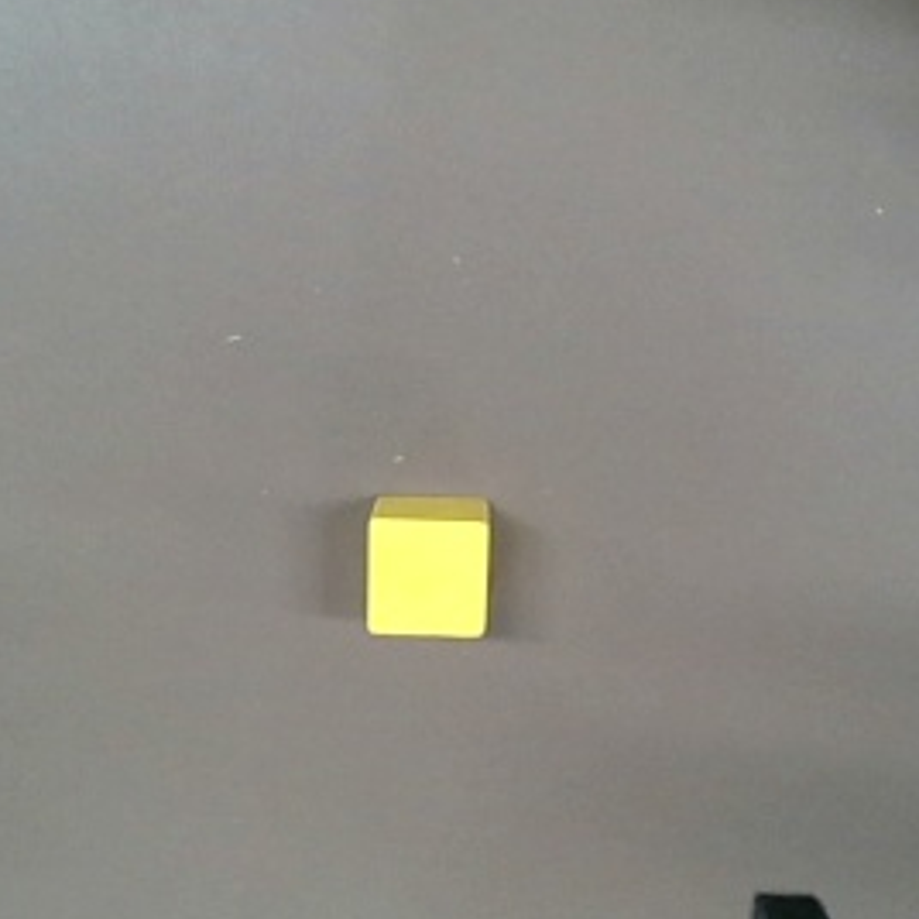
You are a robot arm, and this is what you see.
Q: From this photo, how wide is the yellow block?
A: Approx. 2.0 inches.
